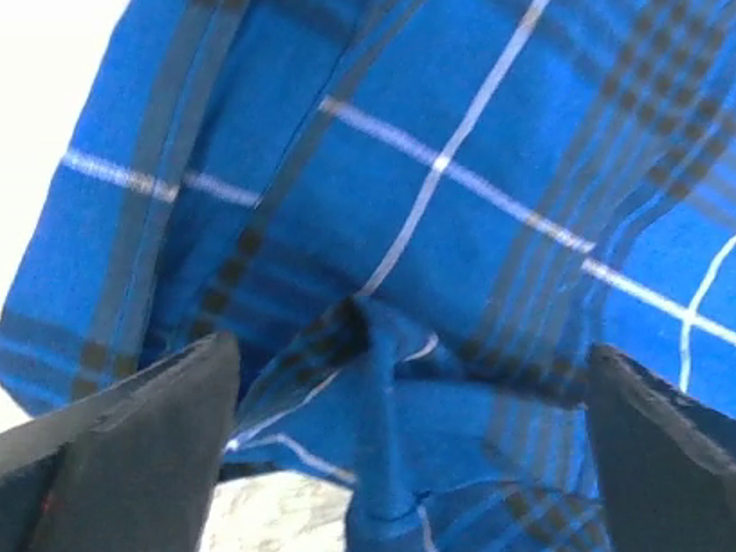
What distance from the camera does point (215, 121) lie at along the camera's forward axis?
0.585ft

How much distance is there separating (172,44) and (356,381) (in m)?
0.108

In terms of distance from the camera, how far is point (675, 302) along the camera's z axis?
0.261 metres

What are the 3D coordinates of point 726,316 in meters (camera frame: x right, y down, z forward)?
(0.145, 0.016, 0.272)

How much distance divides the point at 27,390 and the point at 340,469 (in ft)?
0.313

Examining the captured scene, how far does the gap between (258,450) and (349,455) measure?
28 mm

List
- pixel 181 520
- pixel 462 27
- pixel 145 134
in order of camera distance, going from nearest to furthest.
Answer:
pixel 181 520
pixel 145 134
pixel 462 27

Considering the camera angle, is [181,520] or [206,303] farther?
[206,303]

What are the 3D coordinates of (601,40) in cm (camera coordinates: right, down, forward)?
(7.0, -7.1, 20.5)

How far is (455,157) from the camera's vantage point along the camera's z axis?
0.206m

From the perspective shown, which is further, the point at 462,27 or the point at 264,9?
the point at 462,27

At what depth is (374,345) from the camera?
187 mm

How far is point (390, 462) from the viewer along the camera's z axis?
16.9 centimetres

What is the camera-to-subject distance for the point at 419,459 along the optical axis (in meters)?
0.184

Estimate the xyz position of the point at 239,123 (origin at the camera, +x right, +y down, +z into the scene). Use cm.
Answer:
(-3.2, -3.8, 18.0)

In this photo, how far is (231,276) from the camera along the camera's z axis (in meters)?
0.202

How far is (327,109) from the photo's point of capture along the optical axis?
186mm

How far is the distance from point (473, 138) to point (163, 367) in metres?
0.117

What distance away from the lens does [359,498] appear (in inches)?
6.73

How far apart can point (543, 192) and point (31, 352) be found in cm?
15.2

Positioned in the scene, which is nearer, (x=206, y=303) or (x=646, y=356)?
(x=206, y=303)

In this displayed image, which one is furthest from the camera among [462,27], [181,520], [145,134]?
[462,27]
